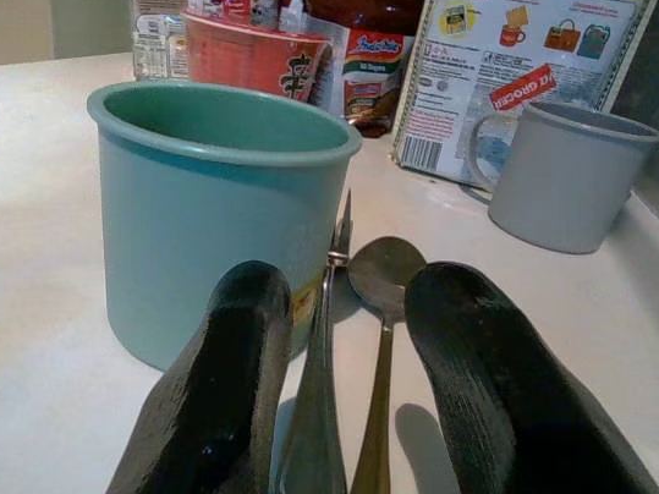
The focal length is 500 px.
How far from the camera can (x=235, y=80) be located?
1.324 feet

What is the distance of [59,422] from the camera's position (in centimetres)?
13.5

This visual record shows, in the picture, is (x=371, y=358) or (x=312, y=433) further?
(x=371, y=358)

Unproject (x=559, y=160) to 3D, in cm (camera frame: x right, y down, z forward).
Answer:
(13.8, -5.2, 30.2)

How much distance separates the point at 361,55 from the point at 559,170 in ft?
0.735

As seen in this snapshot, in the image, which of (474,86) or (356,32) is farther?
(356,32)

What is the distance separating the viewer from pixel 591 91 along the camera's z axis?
0.349 meters

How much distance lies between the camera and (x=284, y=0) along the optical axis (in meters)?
0.498

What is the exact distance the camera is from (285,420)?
0.154 meters

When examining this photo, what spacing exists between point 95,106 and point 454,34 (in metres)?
0.297

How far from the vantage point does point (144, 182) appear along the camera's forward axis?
130mm

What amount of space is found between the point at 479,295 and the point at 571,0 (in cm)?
32.5

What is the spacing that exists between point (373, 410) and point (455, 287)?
8.6cm

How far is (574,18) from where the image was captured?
334 millimetres

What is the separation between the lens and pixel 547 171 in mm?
308

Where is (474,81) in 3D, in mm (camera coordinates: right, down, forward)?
(107, -123, 372)

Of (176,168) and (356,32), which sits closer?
(176,168)
